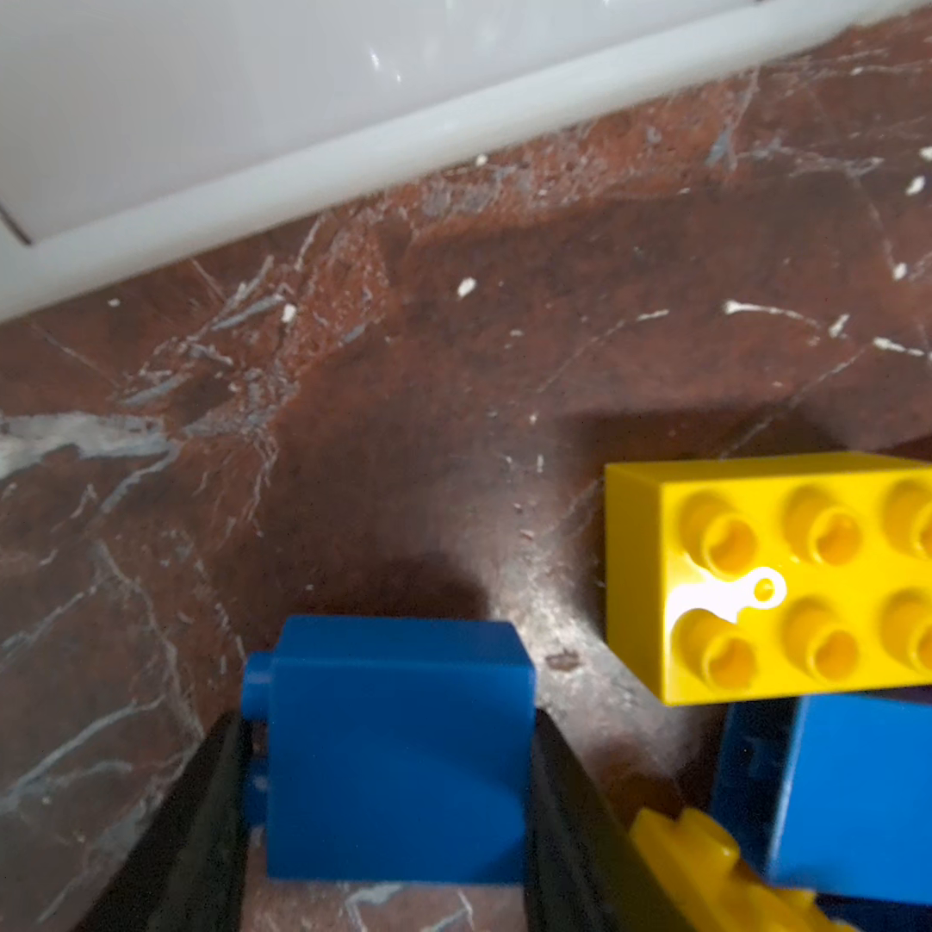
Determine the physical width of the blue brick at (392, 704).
about 3.8 cm
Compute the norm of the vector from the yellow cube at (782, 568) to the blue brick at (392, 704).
about 6.1 cm
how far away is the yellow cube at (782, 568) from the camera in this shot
about 8.7 cm
